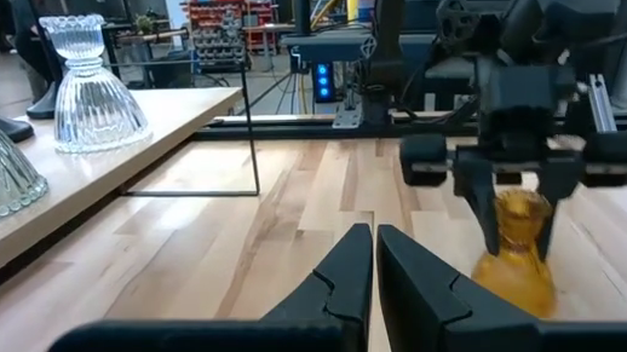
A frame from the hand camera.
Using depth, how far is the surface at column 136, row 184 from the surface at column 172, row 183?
5.3 cm
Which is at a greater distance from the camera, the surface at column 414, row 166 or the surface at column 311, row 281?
The surface at column 414, row 166
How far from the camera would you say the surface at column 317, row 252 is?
37.3 cm
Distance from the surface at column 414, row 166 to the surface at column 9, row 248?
27.2 cm
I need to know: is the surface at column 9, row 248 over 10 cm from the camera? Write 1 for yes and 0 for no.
1
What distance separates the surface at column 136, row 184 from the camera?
57.2 cm
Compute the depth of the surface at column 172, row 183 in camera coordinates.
56.6 cm
